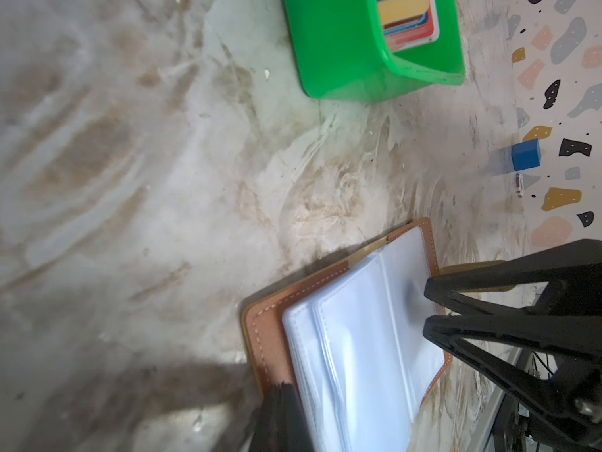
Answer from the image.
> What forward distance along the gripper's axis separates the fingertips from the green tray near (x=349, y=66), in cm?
5.3 cm.
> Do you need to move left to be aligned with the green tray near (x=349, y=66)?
No.
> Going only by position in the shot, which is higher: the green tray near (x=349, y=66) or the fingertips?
The green tray near (x=349, y=66).
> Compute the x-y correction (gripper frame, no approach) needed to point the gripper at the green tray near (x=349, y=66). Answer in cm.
2.5 cm right, then 9.9 cm up.
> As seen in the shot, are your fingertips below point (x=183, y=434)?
No.
